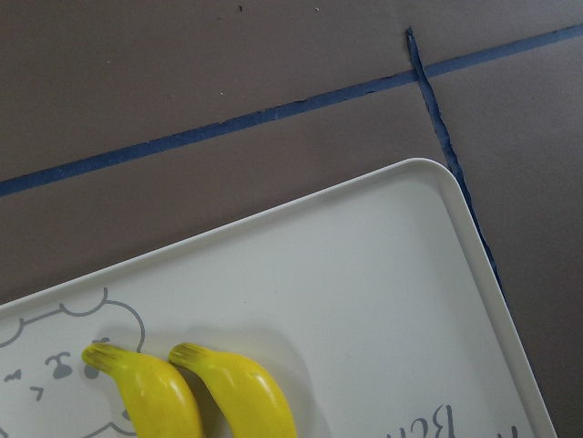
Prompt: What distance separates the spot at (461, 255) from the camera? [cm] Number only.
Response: 33.0

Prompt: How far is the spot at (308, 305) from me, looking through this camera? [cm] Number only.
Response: 30.7

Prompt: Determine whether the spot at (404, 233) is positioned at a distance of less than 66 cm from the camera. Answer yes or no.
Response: yes

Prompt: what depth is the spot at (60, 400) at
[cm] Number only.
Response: 27.3

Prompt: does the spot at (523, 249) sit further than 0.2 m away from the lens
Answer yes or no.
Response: yes

